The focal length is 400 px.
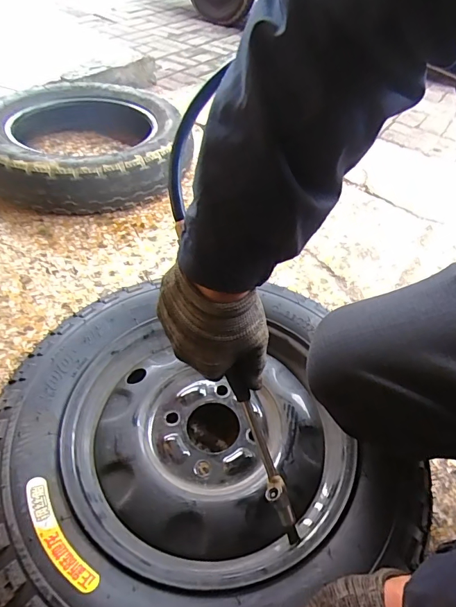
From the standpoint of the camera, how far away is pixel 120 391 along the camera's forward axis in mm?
498

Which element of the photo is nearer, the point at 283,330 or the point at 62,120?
the point at 283,330

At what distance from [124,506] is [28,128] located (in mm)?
963

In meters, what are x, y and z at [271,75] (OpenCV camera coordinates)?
(0.025, -0.134, 0.236)

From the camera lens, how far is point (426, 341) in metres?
0.334

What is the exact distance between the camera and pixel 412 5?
0.195 meters

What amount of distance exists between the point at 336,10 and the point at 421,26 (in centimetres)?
4.4

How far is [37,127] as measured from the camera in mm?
1028

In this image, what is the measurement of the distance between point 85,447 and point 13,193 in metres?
0.590

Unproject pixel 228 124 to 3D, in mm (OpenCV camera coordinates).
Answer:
(1, -118, 265)

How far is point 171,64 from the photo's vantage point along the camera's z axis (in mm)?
2183

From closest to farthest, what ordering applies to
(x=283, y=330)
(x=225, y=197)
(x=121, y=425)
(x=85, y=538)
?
(x=225, y=197), (x=85, y=538), (x=121, y=425), (x=283, y=330)

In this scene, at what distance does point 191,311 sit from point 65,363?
23.3 centimetres

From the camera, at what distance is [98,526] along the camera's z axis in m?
0.382

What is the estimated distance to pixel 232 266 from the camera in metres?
0.294

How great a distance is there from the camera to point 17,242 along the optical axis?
2.535ft

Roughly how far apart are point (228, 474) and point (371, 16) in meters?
0.414

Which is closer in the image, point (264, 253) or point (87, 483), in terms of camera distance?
point (264, 253)

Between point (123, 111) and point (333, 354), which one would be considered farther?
point (123, 111)

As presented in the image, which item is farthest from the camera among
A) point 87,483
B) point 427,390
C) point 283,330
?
point 283,330

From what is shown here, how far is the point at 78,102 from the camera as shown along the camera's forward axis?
3.460 ft

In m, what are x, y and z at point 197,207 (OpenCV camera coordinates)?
(-0.021, -0.067, 0.284)
